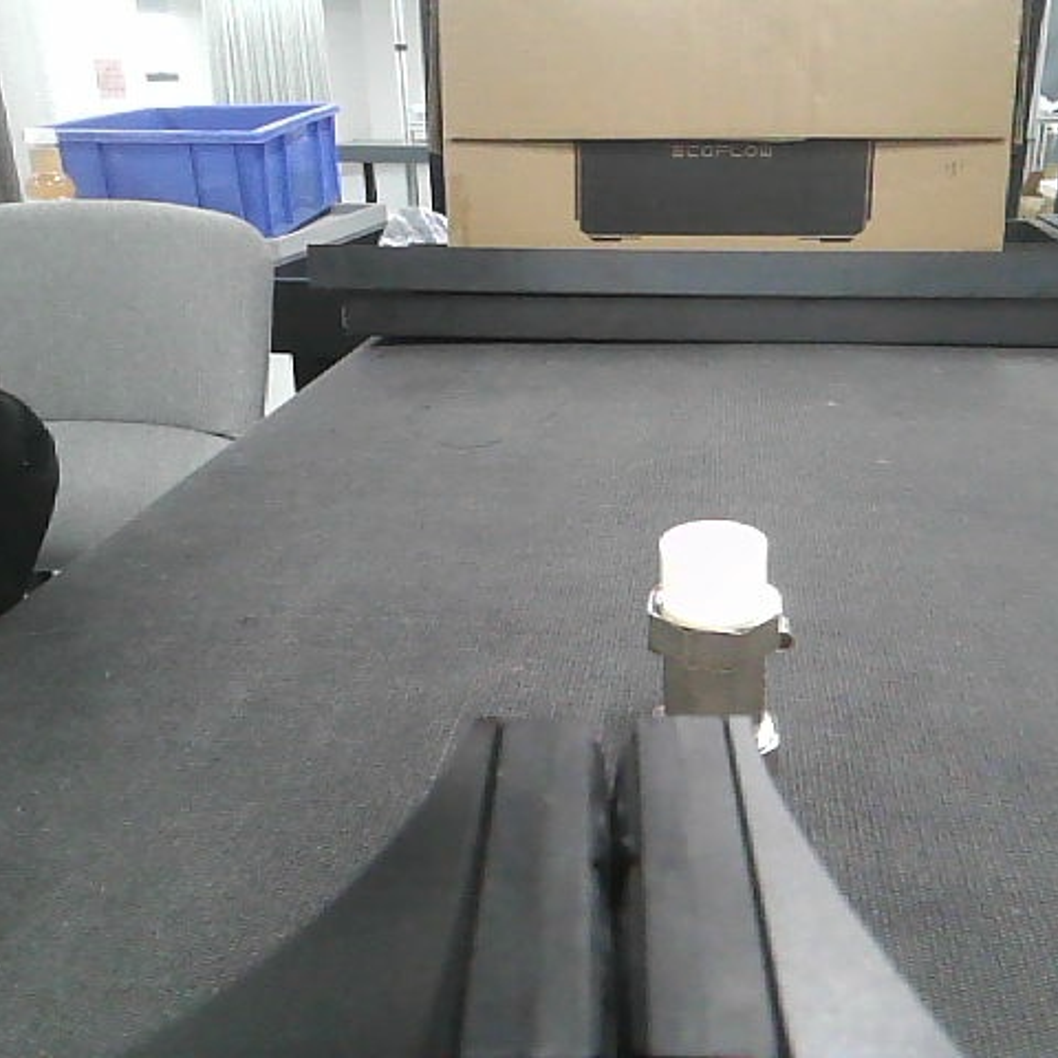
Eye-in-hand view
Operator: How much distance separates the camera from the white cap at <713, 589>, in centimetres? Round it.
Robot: 32 centimetres
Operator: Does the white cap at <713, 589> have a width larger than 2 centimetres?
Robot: yes
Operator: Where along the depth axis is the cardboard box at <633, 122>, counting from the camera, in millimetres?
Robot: 841 millimetres
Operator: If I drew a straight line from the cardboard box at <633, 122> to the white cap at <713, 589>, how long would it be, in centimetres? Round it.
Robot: 61 centimetres
